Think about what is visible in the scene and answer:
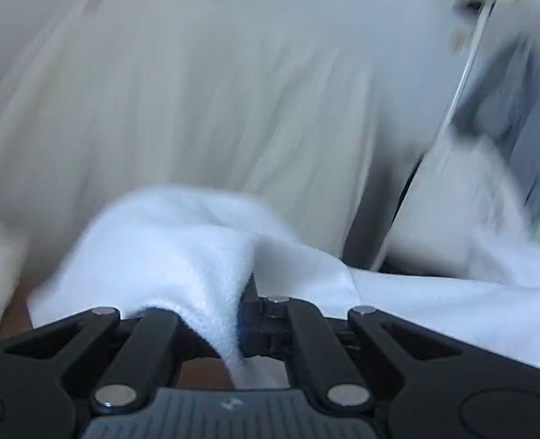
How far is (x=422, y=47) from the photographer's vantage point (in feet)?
3.610

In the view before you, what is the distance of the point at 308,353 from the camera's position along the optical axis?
0.079 metres

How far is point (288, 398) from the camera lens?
0.211 ft

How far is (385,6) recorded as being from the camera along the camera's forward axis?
1046 mm

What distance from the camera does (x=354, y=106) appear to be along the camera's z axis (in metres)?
0.835

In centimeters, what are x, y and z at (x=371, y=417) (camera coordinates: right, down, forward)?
(1.8, 3.5, 6.2)

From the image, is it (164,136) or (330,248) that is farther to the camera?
(330,248)

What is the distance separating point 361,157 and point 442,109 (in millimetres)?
515

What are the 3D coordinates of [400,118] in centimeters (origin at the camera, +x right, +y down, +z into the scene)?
(40.1, -29.9, 113.8)

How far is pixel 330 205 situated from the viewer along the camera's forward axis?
0.844 m

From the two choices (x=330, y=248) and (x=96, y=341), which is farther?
(x=330, y=248)

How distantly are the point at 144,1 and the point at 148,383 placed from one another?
0.784 metres

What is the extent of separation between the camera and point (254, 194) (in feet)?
2.570

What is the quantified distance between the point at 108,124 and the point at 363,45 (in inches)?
30.55

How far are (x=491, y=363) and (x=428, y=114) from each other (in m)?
1.229

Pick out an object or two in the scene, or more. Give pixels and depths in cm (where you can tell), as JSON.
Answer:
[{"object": "brown bed", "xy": [17, 312], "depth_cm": 48.5}, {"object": "white garment", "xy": [203, 253]}]

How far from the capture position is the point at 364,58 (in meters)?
1.075
